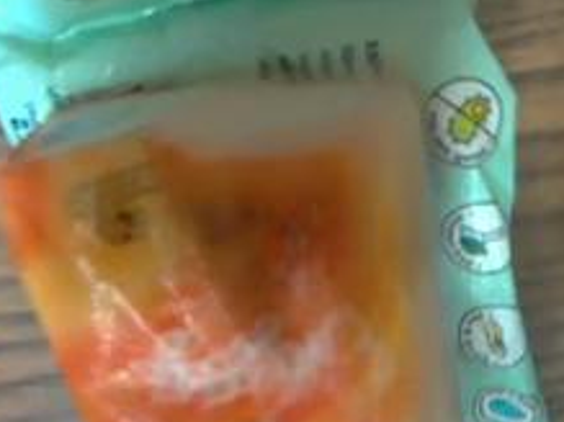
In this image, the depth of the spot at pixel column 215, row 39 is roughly 0.110m.
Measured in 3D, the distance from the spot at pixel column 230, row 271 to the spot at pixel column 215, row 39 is 0.035m.
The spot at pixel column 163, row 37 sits 0.113m from the camera.
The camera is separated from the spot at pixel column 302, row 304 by 0.092m.
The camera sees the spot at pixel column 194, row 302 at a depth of 0.090m.
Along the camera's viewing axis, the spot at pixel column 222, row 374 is 0.095m out.
